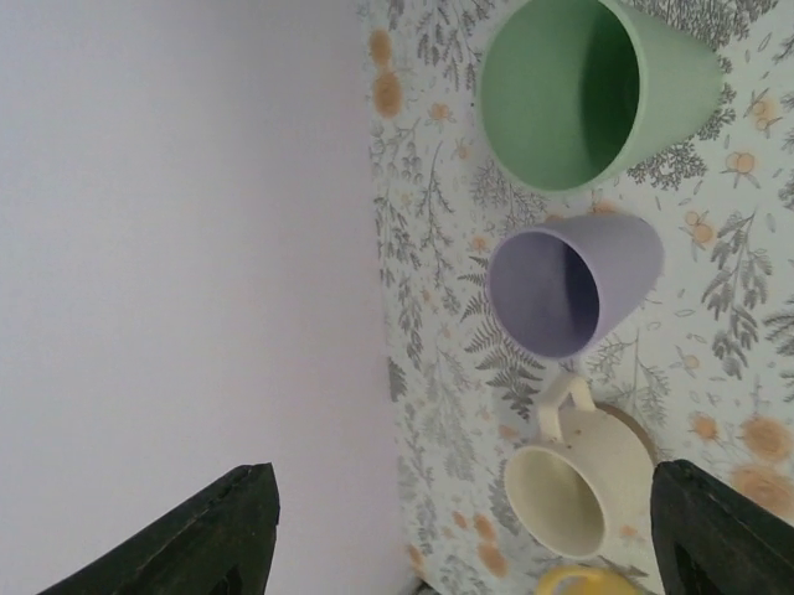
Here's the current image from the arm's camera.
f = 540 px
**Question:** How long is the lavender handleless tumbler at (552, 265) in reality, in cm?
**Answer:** Around 11.5 cm, longest side.

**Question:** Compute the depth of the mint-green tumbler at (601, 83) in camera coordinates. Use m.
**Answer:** Approximately 0.313 m.

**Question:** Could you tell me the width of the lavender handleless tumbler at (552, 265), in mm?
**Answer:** My estimate is 65 mm.

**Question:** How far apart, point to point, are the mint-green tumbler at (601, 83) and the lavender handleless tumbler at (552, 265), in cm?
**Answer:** 11.6 cm

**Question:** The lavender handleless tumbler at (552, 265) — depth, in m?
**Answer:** 0.359 m or so.

